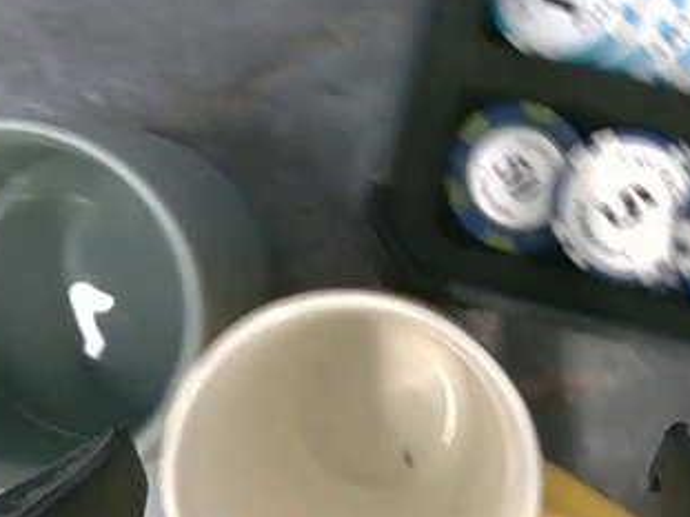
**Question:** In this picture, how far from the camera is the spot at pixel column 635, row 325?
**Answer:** roughly 24.6 centimeters

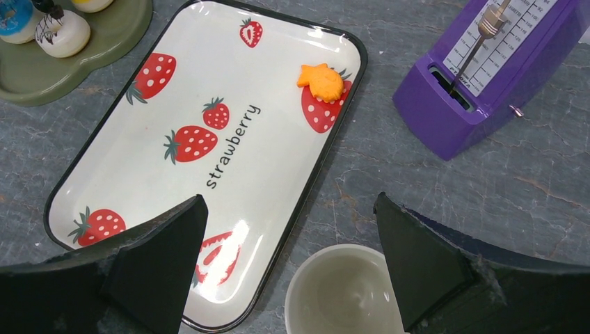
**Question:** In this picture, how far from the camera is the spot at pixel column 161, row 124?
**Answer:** roughly 36.2 centimeters

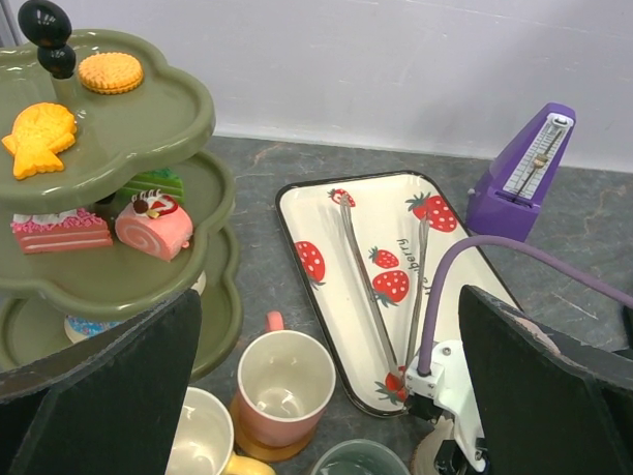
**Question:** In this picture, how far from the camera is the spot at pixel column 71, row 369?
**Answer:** roughly 8.3 centimeters

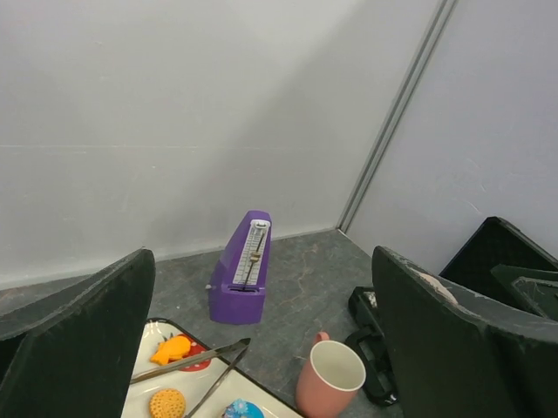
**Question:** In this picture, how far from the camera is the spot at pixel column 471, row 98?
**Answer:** roughly 81.2 centimeters

